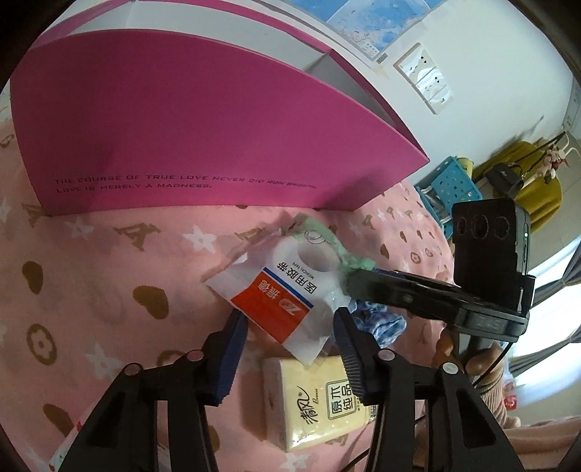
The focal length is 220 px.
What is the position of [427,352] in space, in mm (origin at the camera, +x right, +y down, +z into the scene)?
(158, 113, 208)

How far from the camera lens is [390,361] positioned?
0.230 feet

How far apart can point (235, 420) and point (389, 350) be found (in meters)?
0.087

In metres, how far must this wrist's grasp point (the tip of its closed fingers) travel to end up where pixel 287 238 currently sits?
0.048

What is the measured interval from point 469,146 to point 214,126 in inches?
39.74

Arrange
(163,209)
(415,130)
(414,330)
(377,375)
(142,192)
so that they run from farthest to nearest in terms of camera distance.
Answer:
(415,130) → (414,330) → (163,209) → (142,192) → (377,375)

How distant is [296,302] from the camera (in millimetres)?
121

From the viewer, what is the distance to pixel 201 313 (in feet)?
0.367

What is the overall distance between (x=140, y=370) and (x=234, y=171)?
4.33 inches

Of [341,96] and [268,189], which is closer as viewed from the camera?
[341,96]

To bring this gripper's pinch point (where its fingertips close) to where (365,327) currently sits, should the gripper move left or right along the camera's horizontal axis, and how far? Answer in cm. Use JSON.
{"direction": "right", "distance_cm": 5.0}

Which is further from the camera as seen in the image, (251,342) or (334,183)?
(334,183)

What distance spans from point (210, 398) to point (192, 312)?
0.057m

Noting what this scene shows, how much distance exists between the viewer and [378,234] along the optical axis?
0.834ft

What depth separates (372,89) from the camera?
19.9cm

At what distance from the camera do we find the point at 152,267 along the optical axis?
0.106 metres

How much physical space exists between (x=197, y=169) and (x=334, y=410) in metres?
0.150

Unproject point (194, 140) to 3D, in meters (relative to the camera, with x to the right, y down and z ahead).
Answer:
(-0.044, -0.052, 0.085)

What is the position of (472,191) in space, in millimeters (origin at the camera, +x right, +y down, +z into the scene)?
(693, -243, 618)

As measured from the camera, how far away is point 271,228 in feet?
0.548

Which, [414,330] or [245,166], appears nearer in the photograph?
[245,166]

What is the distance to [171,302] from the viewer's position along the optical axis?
10.5 centimetres

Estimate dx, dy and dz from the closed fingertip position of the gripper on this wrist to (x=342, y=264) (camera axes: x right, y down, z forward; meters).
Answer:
(0.033, -0.029, 0.008)

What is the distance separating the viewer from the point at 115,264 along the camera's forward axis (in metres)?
0.093

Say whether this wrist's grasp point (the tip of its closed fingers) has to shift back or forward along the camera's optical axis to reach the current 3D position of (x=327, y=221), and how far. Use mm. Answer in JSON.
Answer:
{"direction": "forward", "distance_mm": 78}

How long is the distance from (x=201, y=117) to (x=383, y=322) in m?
0.156

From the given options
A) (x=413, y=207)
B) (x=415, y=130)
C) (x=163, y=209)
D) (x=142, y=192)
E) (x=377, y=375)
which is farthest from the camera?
(x=415, y=130)
